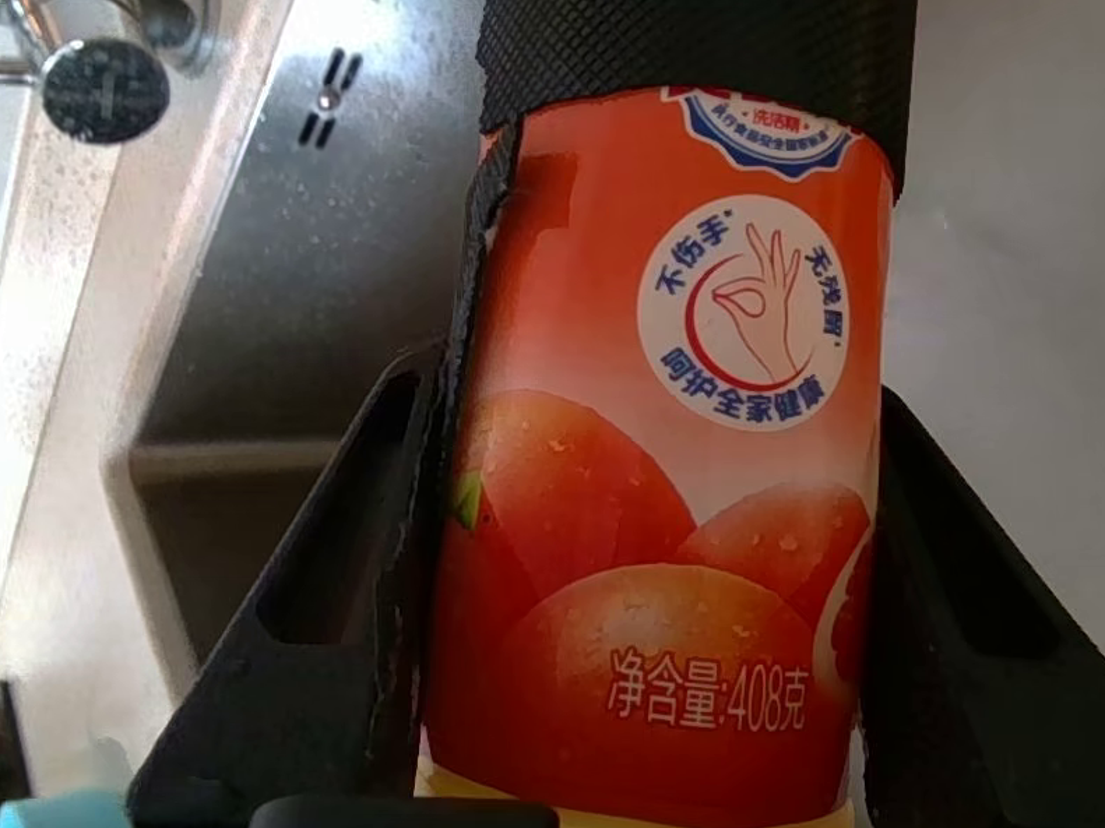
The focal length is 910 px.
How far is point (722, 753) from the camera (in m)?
0.090
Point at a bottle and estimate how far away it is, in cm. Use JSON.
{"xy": [662, 493], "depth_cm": 9.2}
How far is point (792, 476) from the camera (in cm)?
9.4
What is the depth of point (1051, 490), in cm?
35.3
